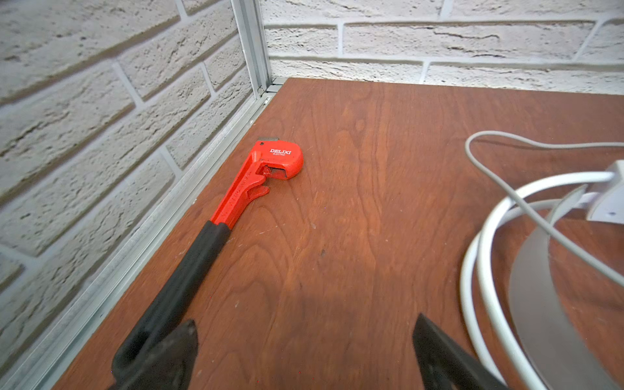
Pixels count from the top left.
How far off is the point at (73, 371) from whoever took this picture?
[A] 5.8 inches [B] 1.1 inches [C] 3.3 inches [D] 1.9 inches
A
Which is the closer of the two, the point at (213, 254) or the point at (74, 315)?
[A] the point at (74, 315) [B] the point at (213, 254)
B
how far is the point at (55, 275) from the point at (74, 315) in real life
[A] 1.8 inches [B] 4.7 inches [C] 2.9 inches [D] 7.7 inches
A
